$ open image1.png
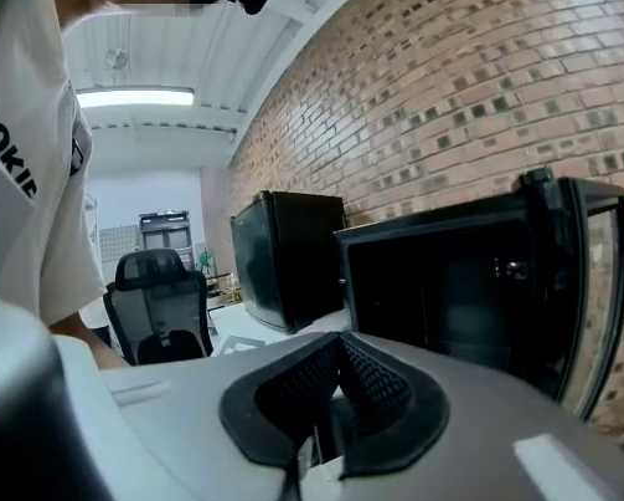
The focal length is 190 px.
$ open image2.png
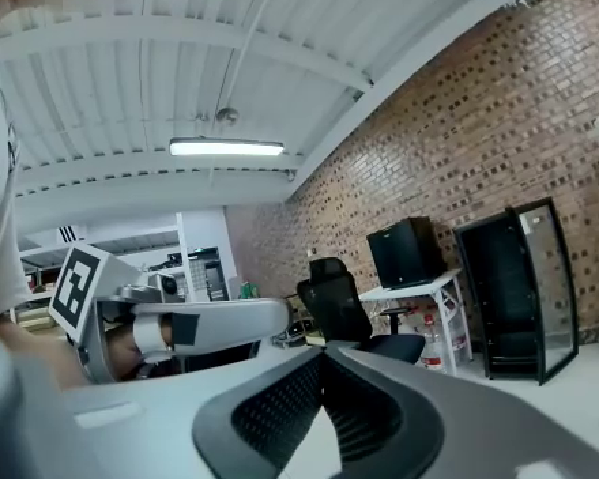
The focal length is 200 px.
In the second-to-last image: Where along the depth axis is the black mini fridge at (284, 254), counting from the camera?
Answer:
59.7 centimetres
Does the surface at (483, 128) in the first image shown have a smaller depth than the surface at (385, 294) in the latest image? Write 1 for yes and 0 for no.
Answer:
1
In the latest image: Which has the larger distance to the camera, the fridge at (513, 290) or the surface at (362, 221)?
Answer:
the surface at (362, 221)
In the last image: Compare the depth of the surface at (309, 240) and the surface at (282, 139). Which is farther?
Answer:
the surface at (309, 240)
